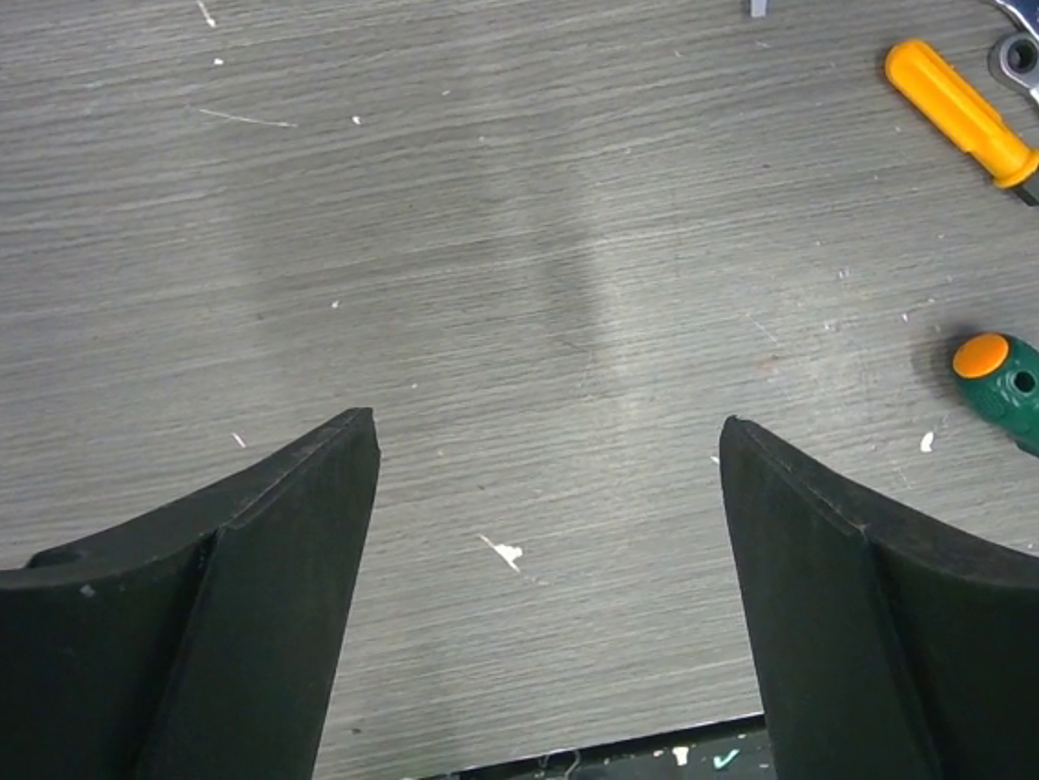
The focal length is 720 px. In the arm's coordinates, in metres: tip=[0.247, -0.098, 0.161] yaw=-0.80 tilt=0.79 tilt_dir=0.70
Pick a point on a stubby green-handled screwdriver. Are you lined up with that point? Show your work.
Stubby green-handled screwdriver: at (1005, 379)
Spot straight below the gripper: (523, 350)
Error right in the image ≈ 0.187 m
Error up in the image ≈ -0.006 m
Image right, in the arm's axes = (cos(yaw), sin(yaw)) = (cos(-0.80), sin(-0.80)) = (0.697, -0.717)
Image up, in the arm's axes = (-sin(yaw), cos(yaw)) = (0.717, 0.697)
Move = error right × image right + error up × image up = 0.187 × (0.697, -0.717) + (-0.006) × (0.717, 0.697) = (0.126, -0.138) m
Goal = tip + move = (0.247, -0.098) + (0.126, -0.138) = (0.373, -0.236) m
Length of the move = √(0.126² + (-0.138)²) = 0.187 m
Lined up (within 0.02 m)? 0.187 ≥ 0.02, so no
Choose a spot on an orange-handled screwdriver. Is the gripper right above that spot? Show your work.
Orange-handled screwdriver: at (919, 72)
Spot straight below the gripper: (523, 350)
Error right in the image ≈ 0.153 m
Error up in the image ≈ 0.113 m
Image right, in the arm's axes = (cos(yaw), sin(yaw)) = (cos(-0.80), sin(-0.80)) = (0.697, -0.717)
Image up, in the arm's axes = (-sin(yaw), cos(yaw)) = (0.717, 0.697)
Move = error right × image right + error up × image up = 0.153 × (0.697, -0.717) + 0.113 × (0.717, 0.697) = (0.188, -0.031) m
Goal = tip + move = (0.247, -0.098) + (0.188, -0.031) = (0.435, -0.129) m
Length of the move = √(0.188² + (-0.031)²) = 0.191 m
Lined up (within 0.02 m)? 0.191 ≥ 0.02, so no
